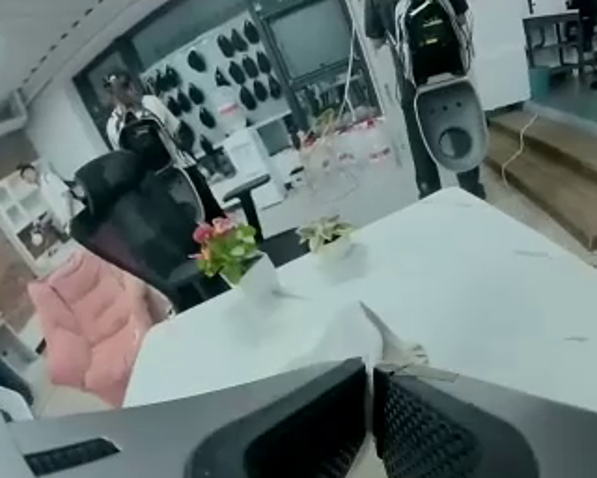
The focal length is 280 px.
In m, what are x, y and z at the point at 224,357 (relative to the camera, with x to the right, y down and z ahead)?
(-0.114, 0.175, 0.416)

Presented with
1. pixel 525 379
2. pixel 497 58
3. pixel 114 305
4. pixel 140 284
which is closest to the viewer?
pixel 525 379

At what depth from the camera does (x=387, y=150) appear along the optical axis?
8.051ft

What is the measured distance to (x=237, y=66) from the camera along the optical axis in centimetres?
293.3

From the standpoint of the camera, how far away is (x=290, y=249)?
48.24 inches

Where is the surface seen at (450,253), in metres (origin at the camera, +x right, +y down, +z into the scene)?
(0.218, 0.023, 0.369)

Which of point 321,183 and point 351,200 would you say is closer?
point 351,200

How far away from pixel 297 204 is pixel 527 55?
8.777 feet

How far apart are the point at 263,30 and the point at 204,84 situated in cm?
92.8

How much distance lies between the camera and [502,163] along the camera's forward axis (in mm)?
1581

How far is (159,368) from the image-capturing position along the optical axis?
0.461 meters

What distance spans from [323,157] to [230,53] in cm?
164.7

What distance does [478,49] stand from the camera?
178.1 centimetres

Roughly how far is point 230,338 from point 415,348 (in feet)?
0.937

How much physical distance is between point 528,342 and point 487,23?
108.01 inches

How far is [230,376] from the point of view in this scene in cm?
38.2

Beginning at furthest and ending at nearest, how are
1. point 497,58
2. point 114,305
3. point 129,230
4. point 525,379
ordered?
1. point 497,58
2. point 114,305
3. point 129,230
4. point 525,379

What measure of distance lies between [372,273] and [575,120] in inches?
88.46

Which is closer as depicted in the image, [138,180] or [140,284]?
[138,180]

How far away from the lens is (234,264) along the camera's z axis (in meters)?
0.434

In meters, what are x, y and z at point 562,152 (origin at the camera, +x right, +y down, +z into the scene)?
(1.597, -0.539, 1.203)

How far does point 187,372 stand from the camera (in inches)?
16.74

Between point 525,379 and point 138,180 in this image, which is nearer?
point 525,379
